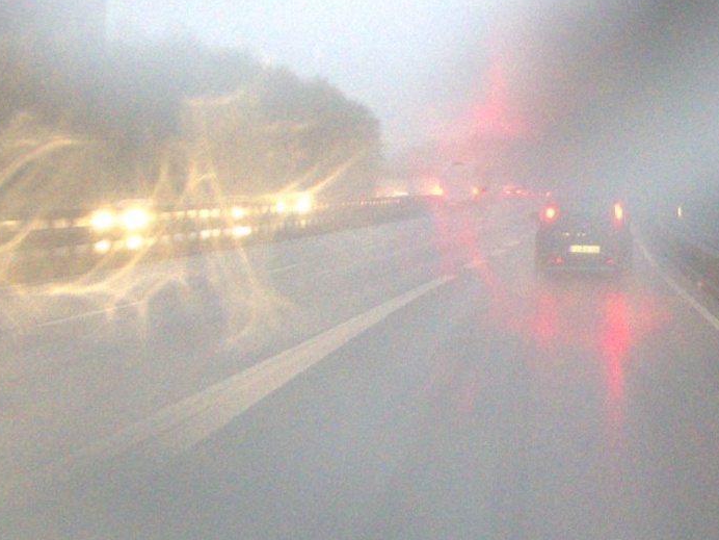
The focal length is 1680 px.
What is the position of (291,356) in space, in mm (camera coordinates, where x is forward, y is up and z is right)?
(15266, -729, -591)

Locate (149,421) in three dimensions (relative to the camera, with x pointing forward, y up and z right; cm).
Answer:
(1097, -91, -132)

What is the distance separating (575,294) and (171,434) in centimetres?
1708

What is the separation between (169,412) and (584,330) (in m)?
16.4

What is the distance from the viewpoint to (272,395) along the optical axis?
493 inches

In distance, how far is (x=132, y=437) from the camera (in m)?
10.5

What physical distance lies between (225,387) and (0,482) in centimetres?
457

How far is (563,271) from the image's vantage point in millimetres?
27005

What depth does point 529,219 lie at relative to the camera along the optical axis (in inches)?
1069

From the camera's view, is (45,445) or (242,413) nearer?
(45,445)

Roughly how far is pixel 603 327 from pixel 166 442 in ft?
58.1

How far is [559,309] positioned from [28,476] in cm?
1885

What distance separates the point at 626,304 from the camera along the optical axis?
26.8 metres

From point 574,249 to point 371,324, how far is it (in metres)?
9.08

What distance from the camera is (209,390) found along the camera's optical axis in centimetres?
1230

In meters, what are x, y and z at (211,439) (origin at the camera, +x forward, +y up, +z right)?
(10.45, -0.97, -0.88)

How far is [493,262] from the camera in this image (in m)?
27.2

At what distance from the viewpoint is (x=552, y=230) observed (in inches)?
1066

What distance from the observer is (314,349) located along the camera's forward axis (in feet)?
51.8
